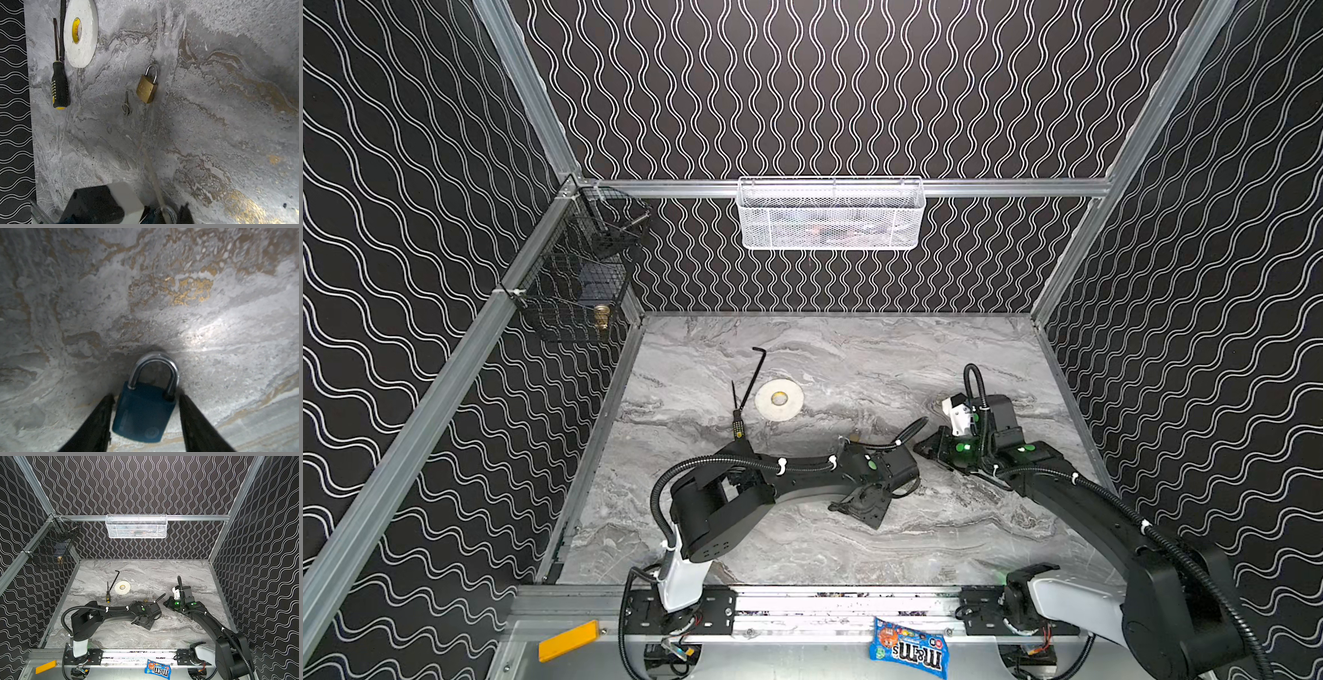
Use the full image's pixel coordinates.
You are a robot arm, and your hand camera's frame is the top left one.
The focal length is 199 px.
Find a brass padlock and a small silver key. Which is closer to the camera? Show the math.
Brass padlock: pixel (147, 85), depth ≈ 23.0 cm
Small silver key: pixel (127, 108), depth ≈ 27.5 cm
Depths: 23.0 < 27.5
Answer: brass padlock
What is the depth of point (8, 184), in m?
0.631
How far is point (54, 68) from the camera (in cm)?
40.9
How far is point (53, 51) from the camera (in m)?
0.460
